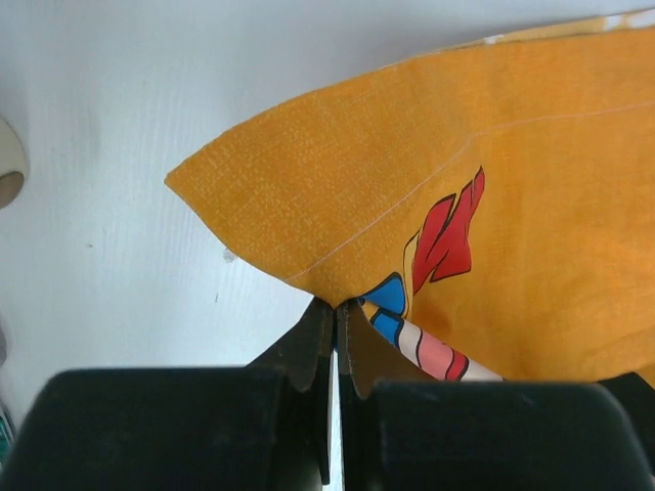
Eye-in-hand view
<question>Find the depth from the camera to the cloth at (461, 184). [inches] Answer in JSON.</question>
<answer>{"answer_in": 8.0}</answer>
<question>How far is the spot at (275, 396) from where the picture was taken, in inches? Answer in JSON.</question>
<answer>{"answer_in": 1.5}</answer>
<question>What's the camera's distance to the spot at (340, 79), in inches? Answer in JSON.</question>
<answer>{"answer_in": 8.9}</answer>
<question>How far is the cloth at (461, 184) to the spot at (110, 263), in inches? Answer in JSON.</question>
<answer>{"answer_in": 8.6}</answer>
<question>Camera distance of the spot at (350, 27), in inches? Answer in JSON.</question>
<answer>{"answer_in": 8.5}</answer>
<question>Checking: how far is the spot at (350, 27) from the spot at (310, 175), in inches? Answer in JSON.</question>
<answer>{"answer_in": 5.0}</answer>
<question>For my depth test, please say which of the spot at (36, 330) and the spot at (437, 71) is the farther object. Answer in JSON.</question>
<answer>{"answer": "spot at (36, 330)"}</answer>
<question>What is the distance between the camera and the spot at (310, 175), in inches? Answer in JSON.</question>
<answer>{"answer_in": 5.2}</answer>
